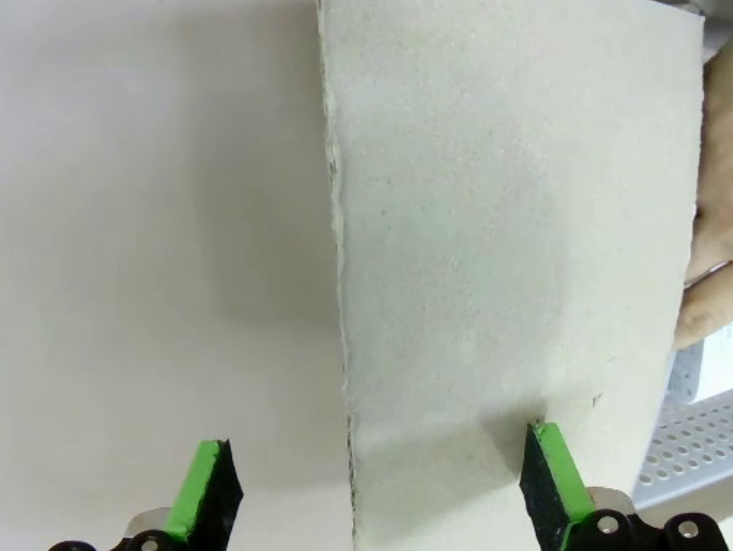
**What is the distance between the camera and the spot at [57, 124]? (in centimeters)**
19.5 cm

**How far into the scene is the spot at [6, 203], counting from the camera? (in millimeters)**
196 mm

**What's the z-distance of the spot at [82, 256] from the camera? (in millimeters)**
215 mm

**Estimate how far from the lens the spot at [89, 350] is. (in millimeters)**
228 mm

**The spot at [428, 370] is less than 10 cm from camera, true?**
No

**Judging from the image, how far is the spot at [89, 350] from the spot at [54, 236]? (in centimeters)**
5.8 cm

